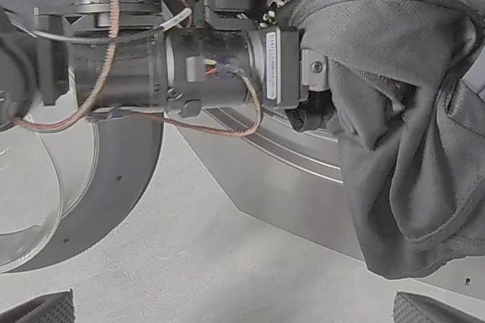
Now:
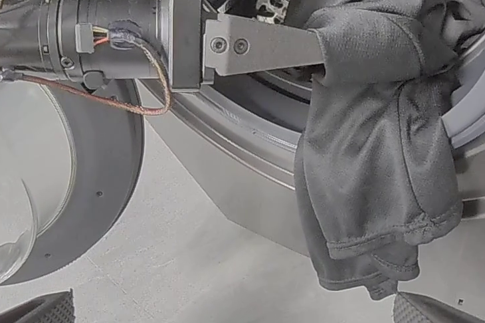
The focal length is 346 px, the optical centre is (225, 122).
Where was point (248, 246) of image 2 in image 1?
[259, 236]
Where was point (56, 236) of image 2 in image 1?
[77, 219]
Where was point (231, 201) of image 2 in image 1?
[244, 190]
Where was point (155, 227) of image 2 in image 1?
[166, 220]
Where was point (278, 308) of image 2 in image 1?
[290, 294]
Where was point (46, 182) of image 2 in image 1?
[69, 166]
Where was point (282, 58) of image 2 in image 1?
moved
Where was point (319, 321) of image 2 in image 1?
[329, 306]
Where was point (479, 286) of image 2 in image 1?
out of view
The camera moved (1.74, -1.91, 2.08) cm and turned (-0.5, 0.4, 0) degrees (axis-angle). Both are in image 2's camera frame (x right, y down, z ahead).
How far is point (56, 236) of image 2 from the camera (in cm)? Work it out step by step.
Same point in image 1: (77, 219)
Lens distortion: too large to triangulate
Depth by eye ≈ 41.4 cm
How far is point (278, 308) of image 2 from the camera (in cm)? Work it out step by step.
Same point in image 1: (290, 294)
Lens distortion: too large to triangulate
Depth by eye ≈ 51.6 cm
